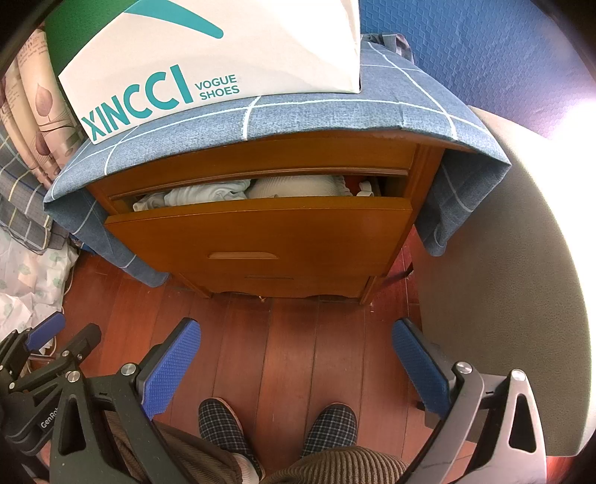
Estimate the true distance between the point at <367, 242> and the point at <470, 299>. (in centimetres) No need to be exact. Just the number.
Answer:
16
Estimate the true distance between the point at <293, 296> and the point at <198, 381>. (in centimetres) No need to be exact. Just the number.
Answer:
33
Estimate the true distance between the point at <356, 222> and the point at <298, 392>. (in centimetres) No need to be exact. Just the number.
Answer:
41
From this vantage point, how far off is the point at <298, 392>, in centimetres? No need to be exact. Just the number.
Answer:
43
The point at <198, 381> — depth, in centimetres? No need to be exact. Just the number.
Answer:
46
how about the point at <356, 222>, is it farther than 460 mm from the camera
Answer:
nope
